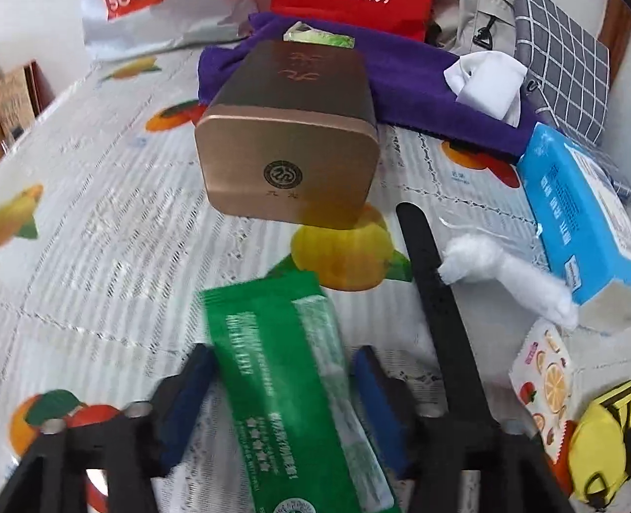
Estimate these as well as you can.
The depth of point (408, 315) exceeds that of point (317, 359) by 2.3 cm.
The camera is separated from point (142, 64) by 28.0 cm.
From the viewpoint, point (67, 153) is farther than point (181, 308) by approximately 5.6 cm.
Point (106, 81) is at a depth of 25.8 cm.
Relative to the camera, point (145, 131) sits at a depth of 19.9 cm.
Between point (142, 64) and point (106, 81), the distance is 5.1 cm.
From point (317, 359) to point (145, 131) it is 21.2 cm.
